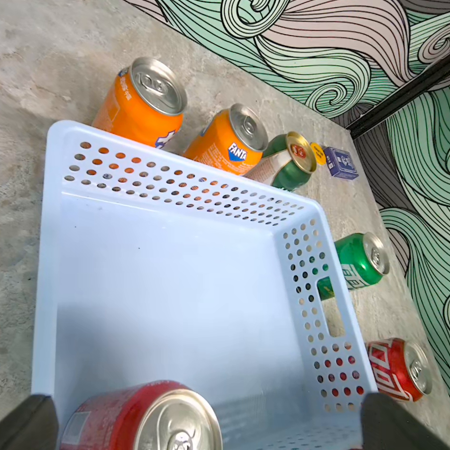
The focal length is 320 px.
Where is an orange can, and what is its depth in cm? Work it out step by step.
Location: (142, 111)
Endpoints: (129, 138), (166, 66)
Span in the image = sqrt((166 - 129)**2 + (138 - 66)**2) = 81 px
True span ~ 6.8 cm
Depth = focal length * true span / span in the image = 320 * 6.8 / 81 = 26.9 cm
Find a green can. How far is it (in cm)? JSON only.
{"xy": [363, 253], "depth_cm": 38.9}
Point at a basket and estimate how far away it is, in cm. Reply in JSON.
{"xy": [186, 257], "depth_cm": 35.7}
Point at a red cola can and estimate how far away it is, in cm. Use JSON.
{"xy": [398, 358], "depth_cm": 35.1}
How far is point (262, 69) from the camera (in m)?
0.680
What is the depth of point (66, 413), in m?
0.236
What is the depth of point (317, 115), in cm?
75.4
